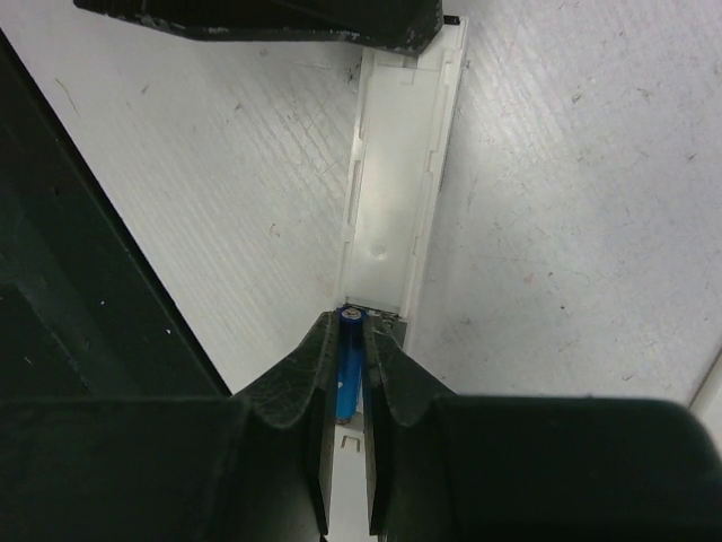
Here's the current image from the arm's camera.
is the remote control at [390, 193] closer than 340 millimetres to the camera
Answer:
yes
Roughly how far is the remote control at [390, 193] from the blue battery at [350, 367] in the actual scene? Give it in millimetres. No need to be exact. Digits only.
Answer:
60
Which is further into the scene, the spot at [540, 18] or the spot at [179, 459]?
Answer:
spot at [540, 18]
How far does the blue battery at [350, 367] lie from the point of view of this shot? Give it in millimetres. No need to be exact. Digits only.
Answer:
144
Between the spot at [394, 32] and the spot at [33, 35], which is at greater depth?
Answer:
spot at [33, 35]
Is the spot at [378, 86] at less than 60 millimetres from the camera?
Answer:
no
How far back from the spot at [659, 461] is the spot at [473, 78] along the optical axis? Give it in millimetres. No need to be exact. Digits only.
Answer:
115
